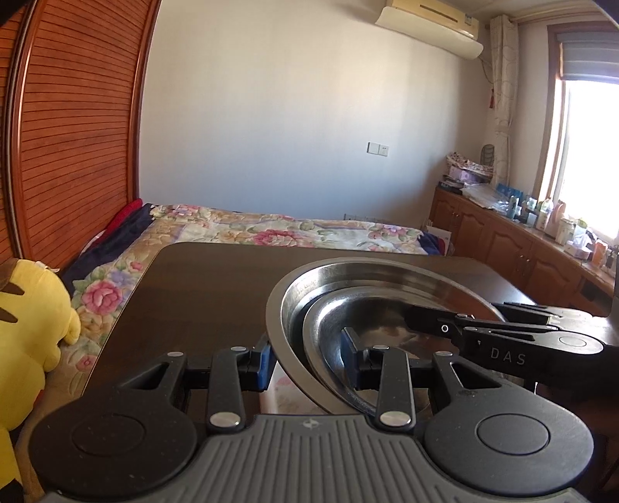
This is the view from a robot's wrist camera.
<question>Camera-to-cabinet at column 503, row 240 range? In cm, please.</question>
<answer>The cabinet at column 503, row 240 sits 145.9 centimetres from the camera.</answer>
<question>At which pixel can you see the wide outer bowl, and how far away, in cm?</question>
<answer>column 387, row 271, 21.7 centimetres</answer>
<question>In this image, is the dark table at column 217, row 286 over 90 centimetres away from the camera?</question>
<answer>no</answer>
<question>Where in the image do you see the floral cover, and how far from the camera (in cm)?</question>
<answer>column 271, row 228, 132.4 centimetres</answer>
